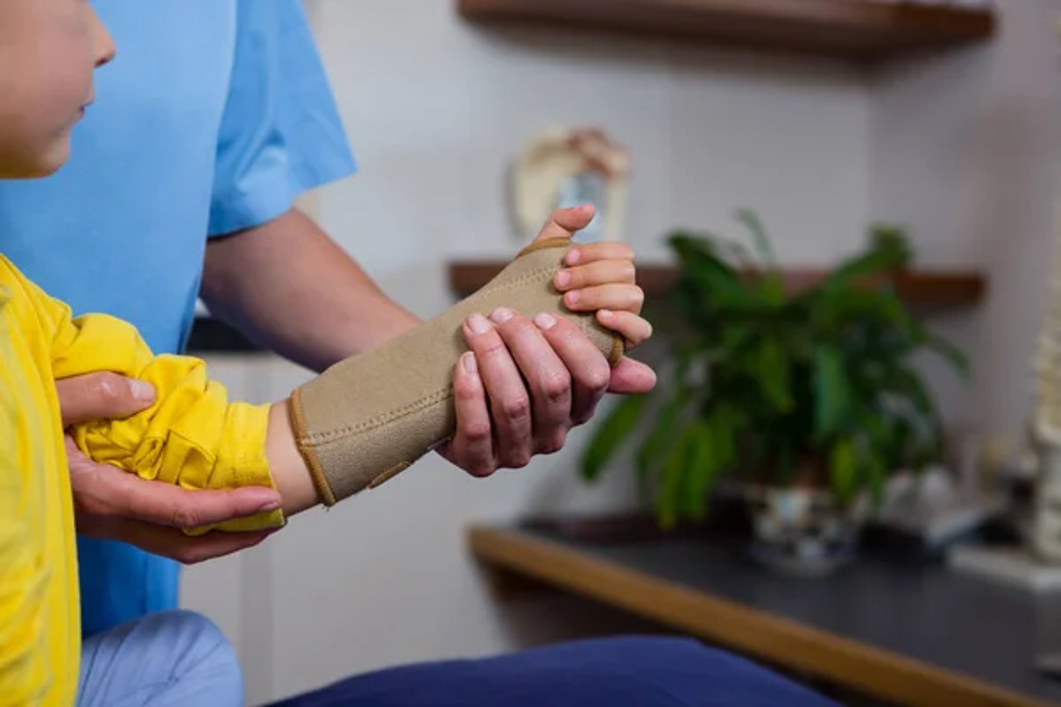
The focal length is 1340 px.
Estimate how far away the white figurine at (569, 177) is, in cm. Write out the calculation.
Edge pixels: (507, 184), (628, 184)
True span ≈ 18.5 cm
Span in pixels = 628 - 507 = 121 px
Distance from the camera = focal length × true span / span in pixels = 1340 × 18.5 / 121 = 204.9 cm
